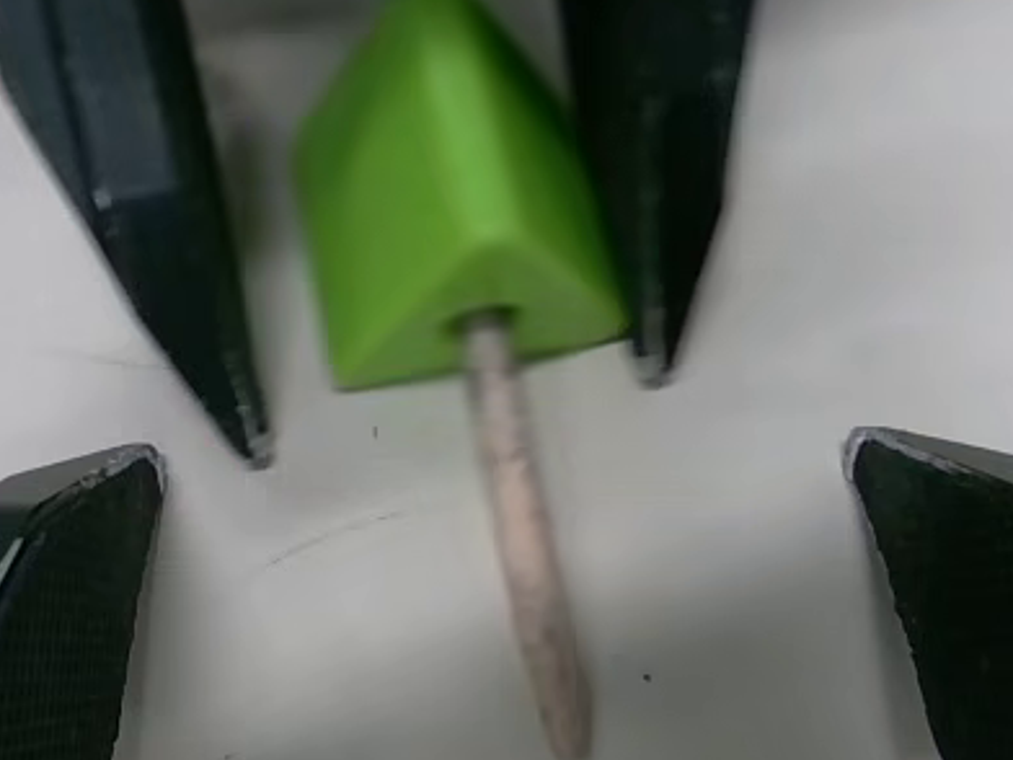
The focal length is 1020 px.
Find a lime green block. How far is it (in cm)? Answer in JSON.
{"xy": [443, 184], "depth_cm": 8.9}
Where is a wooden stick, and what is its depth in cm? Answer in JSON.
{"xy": [546, 632], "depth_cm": 9.5}
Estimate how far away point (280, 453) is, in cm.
10.5
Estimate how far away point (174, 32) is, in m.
0.095
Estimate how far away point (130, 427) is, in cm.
10.6
